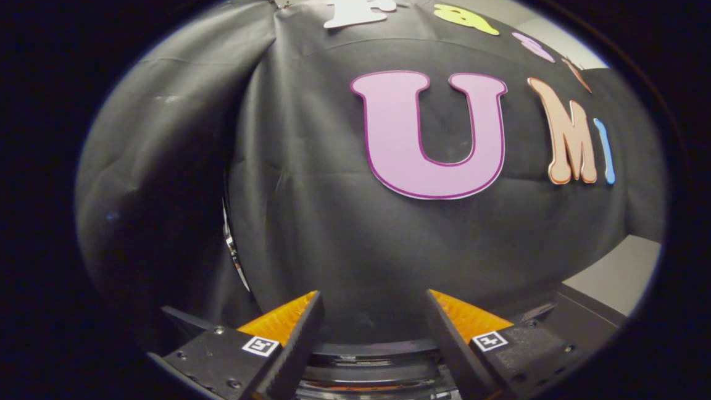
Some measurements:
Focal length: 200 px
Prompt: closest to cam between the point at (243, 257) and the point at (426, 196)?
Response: When the point at (243, 257) and the point at (426, 196) are compared by distance to the camera, the closer is the point at (243, 257).

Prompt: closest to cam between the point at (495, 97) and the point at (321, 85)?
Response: When the point at (495, 97) and the point at (321, 85) are compared by distance to the camera, the closer is the point at (495, 97).

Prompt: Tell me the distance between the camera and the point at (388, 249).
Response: From the lens, the point at (388, 249) is about 37.0 cm away.

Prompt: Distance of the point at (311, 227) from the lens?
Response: The camera is separated from the point at (311, 227) by 37.7 cm.

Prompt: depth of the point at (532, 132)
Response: Measured from the camera, the point at (532, 132) is 27.6 cm away.

